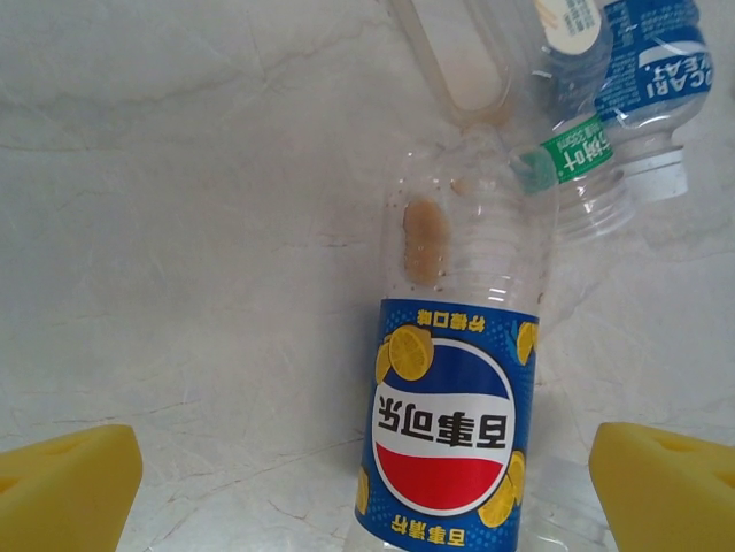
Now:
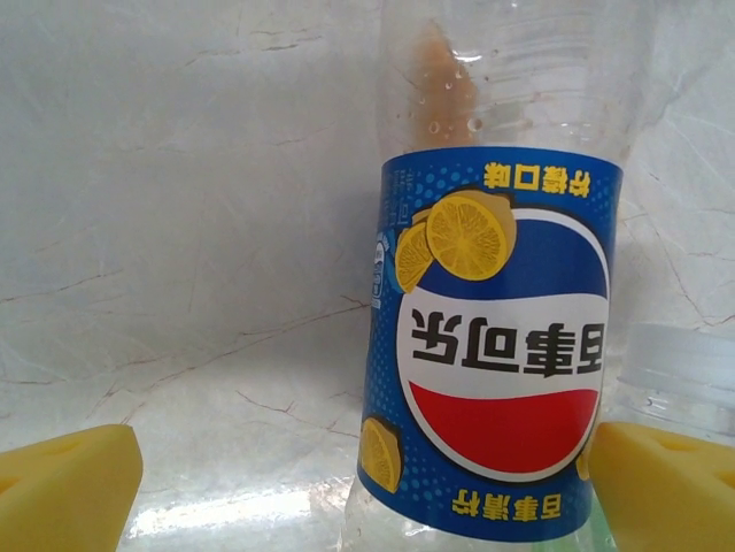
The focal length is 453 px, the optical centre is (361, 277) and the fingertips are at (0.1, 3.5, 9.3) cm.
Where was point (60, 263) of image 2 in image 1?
[154, 392]
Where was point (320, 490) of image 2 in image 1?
out of view
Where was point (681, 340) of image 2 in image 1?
[574, 471]
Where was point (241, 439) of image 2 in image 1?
[266, 541]
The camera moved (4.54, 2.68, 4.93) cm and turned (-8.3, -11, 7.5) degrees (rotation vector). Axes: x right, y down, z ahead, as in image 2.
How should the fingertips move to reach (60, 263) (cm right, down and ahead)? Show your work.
Same point in image 1: (154, 392)
Lens distortion: small
Corrected for the turn = (154, 392) rotated by (8.3, 11, -7.5) degrees = (267, 337)
Shift in x = 267 - 60 = 207 px
Pixels from centre = 267 - 361 = -94 px
Depth = (focal length * move right - pixels from centre * move ahead) / shift = (453 * 4.54 - (-94) * 4.93) / 207 = (2056.62 - (-463.42)) / 207 = 2520.04 / 207 = 12.2 cm
Right of the camera = (x - centre x) * depth / focal length = (60 - 361) * 12.2 / 453 = -8.1 cm
Down from the camera = (y - centre y) * depth / focal length = (263 - 277) * 12.2 / 453 = -0.4 cm
From the fingertips = (right, down, depth) - fingertips = (-8.1, -0.4, 12.2) - (0.1, 3.5, 9.3) = (-8.2, -3.9, 2.9) cm
Between the fingers? no
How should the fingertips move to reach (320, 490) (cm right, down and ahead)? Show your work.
Same point in image 1: out of view, so can't triangulate
Depth ~ 13.9 cm
Right of the camera = (x - centre x) * depth / focal length = (320 - 361) * 13.9 / 453 = -1.3 cm
Down from the camera = (y - centre y) * depth / focal length = (490 - 277) * 13.9 / 453 = 6.5 cm
From the fingertips = (right, down, depth) - fingertips = (-1.3, 6.5, 13.9) - (0.1, 3.5, 9.3) = (-1.4, 3.0, 4.6) cm
Between the fingers? no
